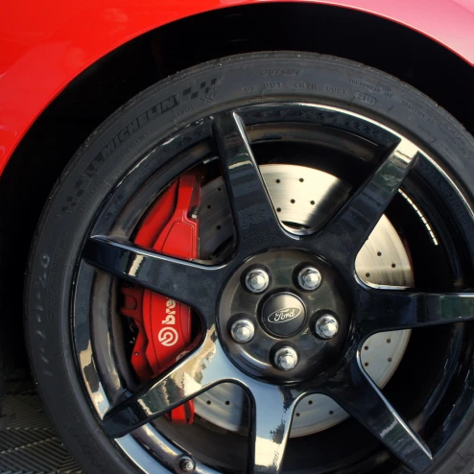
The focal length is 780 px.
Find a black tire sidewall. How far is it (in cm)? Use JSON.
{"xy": [145, 137], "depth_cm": 93.9}
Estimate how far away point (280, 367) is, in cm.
101.1
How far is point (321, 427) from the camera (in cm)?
112.7
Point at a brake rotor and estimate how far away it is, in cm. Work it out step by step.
Location: (301, 216)
Edges: (301, 166), (309, 433)
Span in pixels = sqrt((309 - 301)**2 + (433 - 166)**2) = 267 px
Real span ~ 37.4 cm
Distance = focal length * real span / span in pixels = 780 * 37.4 / 267 = 109.3 cm
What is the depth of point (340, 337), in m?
1.024
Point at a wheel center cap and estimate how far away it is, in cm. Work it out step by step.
Location: (283, 314)
Edges: (263, 324), (303, 304)
Span in pixels = sqrt((303 - 263)**2 + (324 - 304)**2) = 45 px
Real span ~ 5.8 cm
Distance = focal length * real span / span in pixels = 780 * 5.8 / 45 = 100.5 cm
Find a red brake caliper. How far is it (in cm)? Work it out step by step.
Location: (157, 307)
Edges: (167, 414), (180, 177)
Span in pixels = sqrt((180 - 167)**2 + (414 - 177)**2) = 237 px
Real span ~ 31.7 cm
Distance = focal length * real span / span in pixels = 780 * 31.7 / 237 = 104.3 cm
